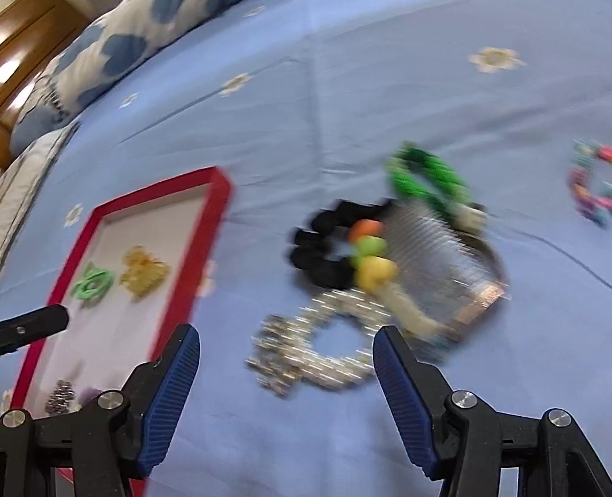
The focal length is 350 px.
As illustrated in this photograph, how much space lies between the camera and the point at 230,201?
306 mm

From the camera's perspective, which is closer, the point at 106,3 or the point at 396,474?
the point at 396,474

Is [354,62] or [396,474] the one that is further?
[354,62]

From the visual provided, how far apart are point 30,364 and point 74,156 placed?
1.678ft

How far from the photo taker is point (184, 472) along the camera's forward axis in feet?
0.585

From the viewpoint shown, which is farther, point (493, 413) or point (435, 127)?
point (435, 127)

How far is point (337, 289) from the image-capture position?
20.0 centimetres

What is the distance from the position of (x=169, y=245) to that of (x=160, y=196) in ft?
0.223

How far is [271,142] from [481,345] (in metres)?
0.255

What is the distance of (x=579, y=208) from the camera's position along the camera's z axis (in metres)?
0.167

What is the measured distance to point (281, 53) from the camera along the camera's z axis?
1.406 feet

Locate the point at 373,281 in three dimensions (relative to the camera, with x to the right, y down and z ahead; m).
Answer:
(0.034, 0.017, 0.176)

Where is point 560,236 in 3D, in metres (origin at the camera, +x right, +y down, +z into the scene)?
(0.148, -0.006, 0.166)

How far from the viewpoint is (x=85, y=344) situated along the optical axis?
11.23 inches

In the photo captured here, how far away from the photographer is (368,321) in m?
0.180

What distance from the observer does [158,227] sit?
0.333m

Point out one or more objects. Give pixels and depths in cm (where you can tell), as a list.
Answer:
- pearl bracelet (316, 355)
- black scrunchie (322, 247): 21.5 cm
- multicoloured bead bracelet (603, 189)
- silver chain (61, 396)
- green band (430, 178)
